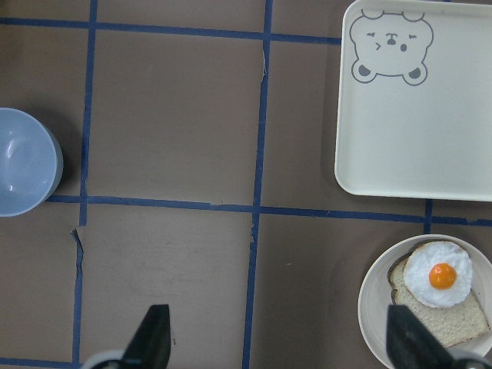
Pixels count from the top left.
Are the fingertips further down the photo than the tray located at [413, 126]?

Yes.

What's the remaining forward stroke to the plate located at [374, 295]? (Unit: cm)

32.3 cm.

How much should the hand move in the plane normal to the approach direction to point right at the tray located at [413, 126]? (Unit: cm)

Right: 21.8 cm and up: 10.4 cm.

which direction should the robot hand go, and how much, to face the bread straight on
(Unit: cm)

Right: 26.9 cm and down: 16.5 cm.

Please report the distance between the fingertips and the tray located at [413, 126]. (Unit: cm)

42.3 cm.

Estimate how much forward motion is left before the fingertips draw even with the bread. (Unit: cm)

30.4 cm.

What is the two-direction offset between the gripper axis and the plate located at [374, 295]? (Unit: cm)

Right: 16.4 cm and down: 13.1 cm.

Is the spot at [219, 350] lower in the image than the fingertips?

Yes.

